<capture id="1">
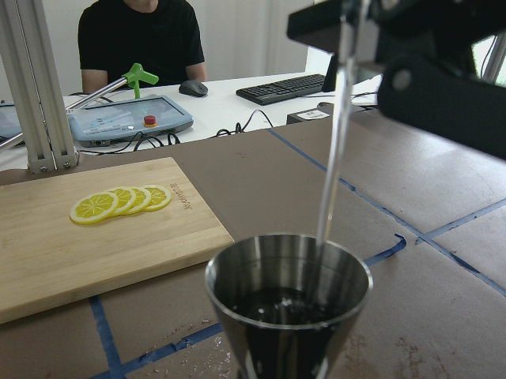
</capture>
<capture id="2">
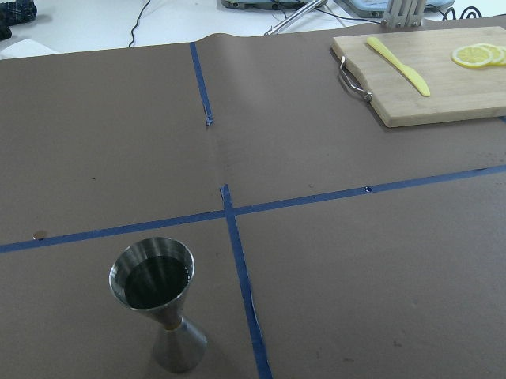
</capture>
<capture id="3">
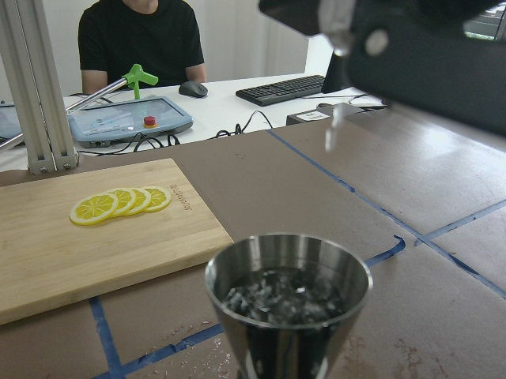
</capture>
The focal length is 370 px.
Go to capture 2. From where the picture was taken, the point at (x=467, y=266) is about 348 millimetres away.
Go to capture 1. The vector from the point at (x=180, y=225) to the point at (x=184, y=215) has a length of 20 millimetres.
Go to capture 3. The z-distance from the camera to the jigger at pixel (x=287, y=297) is 142 millimetres.
